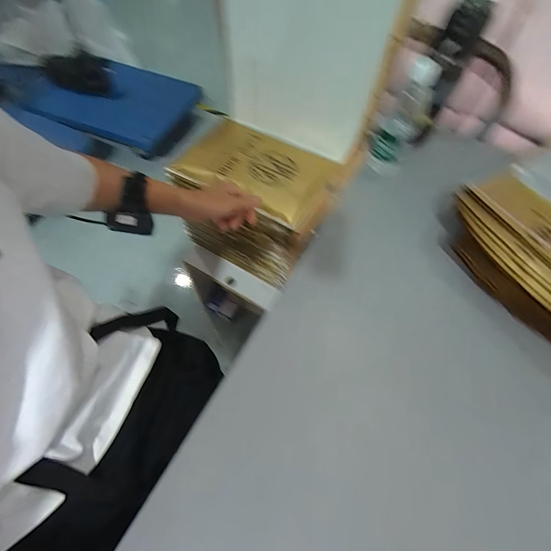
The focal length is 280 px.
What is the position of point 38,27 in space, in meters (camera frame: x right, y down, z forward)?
(-1.195, -1.252, 1.402)

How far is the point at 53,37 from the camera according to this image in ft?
4.636

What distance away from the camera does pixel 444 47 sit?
0.434m

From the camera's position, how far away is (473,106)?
587 millimetres

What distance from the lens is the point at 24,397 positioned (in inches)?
11.35

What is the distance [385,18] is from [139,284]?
110.9 cm

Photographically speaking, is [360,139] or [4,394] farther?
[360,139]

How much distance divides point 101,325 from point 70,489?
0.210 meters

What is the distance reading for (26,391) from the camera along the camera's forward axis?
28.8 centimetres

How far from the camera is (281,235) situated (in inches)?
23.80

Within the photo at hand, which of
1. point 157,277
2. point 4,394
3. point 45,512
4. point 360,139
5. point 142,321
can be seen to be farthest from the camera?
point 157,277

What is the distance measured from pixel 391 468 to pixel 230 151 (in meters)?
0.693

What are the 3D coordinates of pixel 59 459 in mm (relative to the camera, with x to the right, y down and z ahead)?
(-268, 228, 345)

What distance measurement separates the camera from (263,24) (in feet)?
2.701

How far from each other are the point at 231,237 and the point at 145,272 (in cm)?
58.2

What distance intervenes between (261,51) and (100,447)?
1.119 metres

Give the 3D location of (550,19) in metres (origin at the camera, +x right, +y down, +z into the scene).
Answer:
(0.611, -0.568, 0.618)

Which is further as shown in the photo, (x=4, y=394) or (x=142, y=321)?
(x=142, y=321)

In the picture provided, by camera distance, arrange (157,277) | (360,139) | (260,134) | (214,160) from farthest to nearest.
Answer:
(157,277) > (260,134) > (214,160) > (360,139)

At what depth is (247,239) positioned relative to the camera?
2.255 feet

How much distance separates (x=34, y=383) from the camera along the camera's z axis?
0.958 feet

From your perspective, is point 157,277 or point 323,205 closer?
point 323,205

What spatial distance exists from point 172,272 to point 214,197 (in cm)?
73.4
